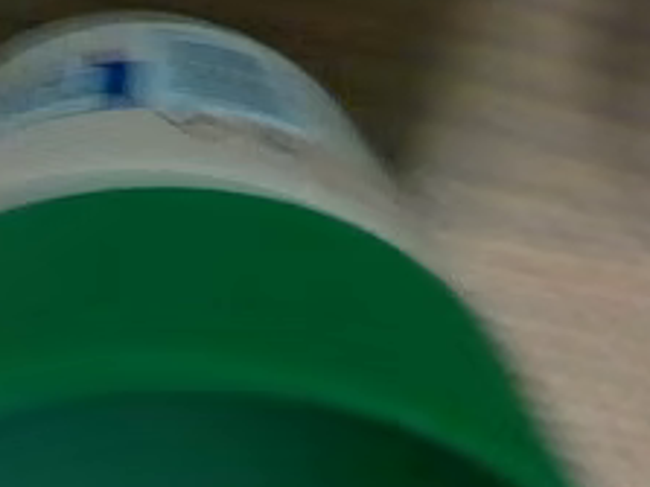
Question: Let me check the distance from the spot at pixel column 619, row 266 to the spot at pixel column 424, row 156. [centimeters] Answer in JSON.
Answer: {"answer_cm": 3.4}

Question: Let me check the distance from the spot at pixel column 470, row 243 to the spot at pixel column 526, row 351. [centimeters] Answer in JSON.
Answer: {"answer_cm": 2.1}

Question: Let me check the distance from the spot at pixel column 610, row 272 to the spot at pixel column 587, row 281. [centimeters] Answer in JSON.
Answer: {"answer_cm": 0.3}

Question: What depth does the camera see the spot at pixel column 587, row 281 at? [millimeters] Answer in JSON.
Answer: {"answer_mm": 147}

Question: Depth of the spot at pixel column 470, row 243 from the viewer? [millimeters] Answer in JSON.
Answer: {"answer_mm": 142}

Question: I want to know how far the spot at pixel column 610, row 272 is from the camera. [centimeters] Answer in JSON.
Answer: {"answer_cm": 14.8}

